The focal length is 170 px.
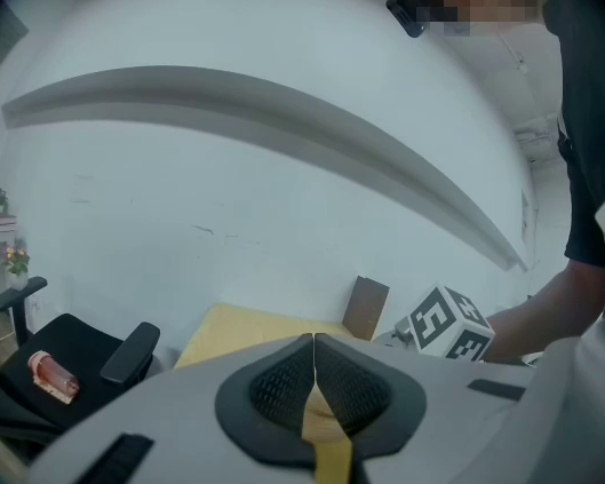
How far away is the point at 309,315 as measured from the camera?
653mm

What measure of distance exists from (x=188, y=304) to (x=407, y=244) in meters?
0.976

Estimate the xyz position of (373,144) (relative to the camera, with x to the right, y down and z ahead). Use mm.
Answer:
(279, -393, 616)

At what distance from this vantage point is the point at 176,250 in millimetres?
526

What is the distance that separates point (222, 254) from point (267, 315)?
267mm

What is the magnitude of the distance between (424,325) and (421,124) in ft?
2.709

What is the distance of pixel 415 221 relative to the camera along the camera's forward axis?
76.9 cm

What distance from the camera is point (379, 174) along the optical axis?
70.5 cm

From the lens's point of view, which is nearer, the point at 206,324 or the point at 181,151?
the point at 206,324

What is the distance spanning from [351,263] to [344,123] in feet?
1.768

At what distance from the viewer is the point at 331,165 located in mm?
650

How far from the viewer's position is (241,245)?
58.4 centimetres

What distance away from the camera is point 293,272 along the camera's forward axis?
0.632 metres

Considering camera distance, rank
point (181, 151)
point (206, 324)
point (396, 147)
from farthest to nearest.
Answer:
point (396, 147) > point (181, 151) > point (206, 324)

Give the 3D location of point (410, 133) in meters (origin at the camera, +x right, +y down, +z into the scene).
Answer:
(0.416, -0.436, 0.555)

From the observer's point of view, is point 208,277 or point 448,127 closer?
point 208,277

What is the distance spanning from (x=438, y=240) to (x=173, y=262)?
4.126ft

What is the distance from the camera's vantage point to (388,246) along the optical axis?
73.0 centimetres

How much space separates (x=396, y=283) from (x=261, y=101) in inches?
37.45

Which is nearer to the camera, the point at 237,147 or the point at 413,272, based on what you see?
the point at 237,147

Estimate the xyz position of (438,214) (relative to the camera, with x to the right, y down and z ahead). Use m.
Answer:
(0.762, -0.165, 0.816)

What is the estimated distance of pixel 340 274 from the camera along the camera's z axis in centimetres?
67.7

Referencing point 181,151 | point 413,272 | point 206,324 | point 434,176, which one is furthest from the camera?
point 413,272
